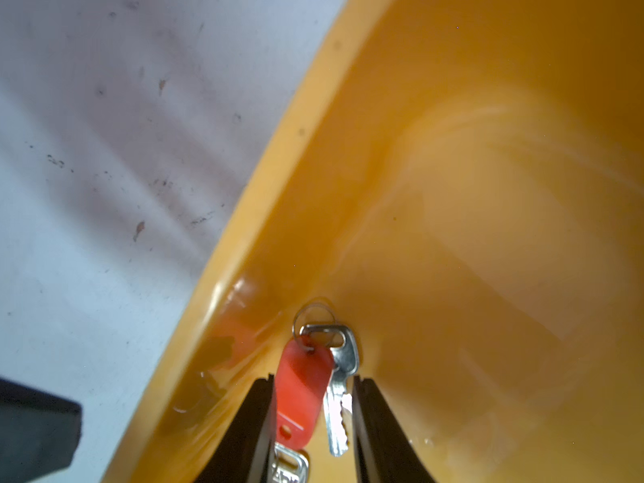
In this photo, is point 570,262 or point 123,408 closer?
point 570,262

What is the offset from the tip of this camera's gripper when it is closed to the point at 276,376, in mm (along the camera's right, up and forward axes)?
(-17, 1, 10)

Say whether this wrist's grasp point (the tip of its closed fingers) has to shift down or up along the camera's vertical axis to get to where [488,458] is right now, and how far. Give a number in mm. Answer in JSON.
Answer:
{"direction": "down", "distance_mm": 25}

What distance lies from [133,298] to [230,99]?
0.103 meters

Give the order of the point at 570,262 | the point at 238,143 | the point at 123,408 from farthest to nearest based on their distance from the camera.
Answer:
the point at 123,408 → the point at 238,143 → the point at 570,262

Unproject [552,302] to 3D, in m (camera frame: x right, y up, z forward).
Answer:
(0.077, -0.019, 0.091)

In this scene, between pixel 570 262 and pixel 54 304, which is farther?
pixel 54 304

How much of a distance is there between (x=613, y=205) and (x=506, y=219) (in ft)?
0.095

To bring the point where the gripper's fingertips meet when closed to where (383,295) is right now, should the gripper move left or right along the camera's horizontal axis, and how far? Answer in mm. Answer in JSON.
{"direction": "right", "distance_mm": 24}

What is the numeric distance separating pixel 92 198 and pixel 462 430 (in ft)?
0.630

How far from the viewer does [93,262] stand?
13.9 cm

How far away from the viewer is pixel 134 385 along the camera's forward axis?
0.142 m

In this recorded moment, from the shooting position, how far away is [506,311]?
0.095 metres

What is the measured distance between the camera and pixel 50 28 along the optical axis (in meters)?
0.128

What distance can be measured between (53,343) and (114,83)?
0.452 feet

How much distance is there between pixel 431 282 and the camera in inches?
3.94

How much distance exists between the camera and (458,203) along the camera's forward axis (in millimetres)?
95

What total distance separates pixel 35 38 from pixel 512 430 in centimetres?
26.4

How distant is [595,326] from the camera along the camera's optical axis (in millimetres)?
89

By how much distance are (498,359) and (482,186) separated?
2.26 inches

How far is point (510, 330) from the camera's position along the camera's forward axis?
95mm

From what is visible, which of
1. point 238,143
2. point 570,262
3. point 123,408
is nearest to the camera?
point 570,262

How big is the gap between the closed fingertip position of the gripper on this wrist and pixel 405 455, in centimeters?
3.9

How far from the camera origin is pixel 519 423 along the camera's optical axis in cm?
9.8

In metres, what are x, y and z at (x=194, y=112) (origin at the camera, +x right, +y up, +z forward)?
(-0.055, 0.052, 0.116)

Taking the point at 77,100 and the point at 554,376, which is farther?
the point at 77,100

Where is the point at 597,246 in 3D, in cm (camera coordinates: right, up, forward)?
(8.7, -0.2, 8.7)
